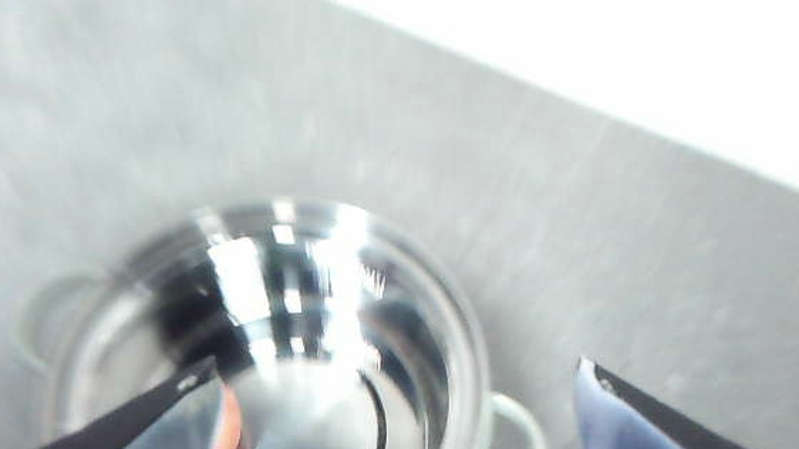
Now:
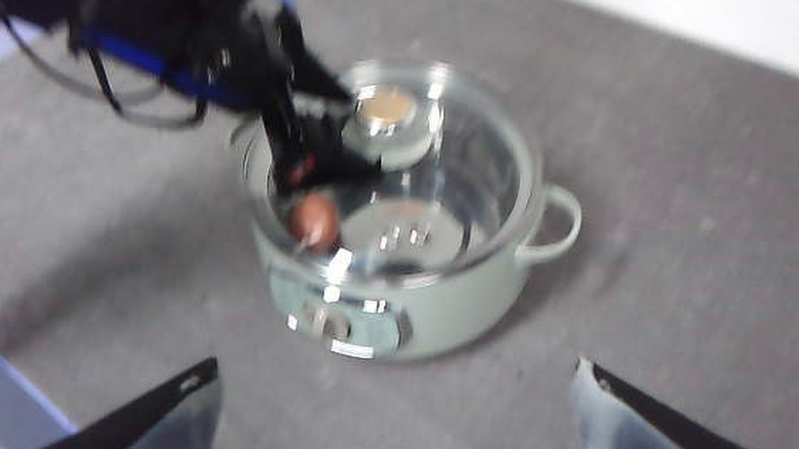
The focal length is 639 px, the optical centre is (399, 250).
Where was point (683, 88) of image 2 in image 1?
[631, 187]
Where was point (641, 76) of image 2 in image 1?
[583, 169]
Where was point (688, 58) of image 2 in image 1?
[634, 146]
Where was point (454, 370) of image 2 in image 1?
out of view
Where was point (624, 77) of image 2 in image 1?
[563, 171]
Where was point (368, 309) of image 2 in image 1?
out of view
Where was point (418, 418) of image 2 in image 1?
out of view
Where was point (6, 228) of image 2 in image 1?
out of view
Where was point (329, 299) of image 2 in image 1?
out of view
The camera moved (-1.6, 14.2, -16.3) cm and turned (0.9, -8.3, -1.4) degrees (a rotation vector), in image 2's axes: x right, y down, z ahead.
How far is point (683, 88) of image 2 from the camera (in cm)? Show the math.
In image 1: (631, 187)
Lens distortion: small
Corrected for the turn = (631, 187) rotated by (-0.9, 8.3, 1.4) degrees = (743, 200)
Parallax in y = 200 − 88 = 112 px
Pixels from centre = 200 − 250 = -50 px
Depth = (focal length × move down − pixels from centre × move ahead) / parallax = (639 × 14.2 − (-50) × (-16.3)) / 112 = (9073.8 − 815) / 112 = 8258.8 / 112 = 73.7 cm
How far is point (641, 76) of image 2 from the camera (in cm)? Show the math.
In image 1: (583, 169)
Lens distortion: small
Corrected for the turn = (583, 169) rotated by (-0.9, 8.3, 1.4) degrees = (690, 181)
Parallax in y = 181 − 76 = 105 px
Pixels from centre = 181 − 250 = -69 px
Depth = (focal length × move down − pixels from centre × move ahead) / parallax = (639 × 14.2 − (-69) × (-16.3)) / 105 = (9073.8 − 1124.7) / 105 = 7949.1 / 105 = 75.7 cm
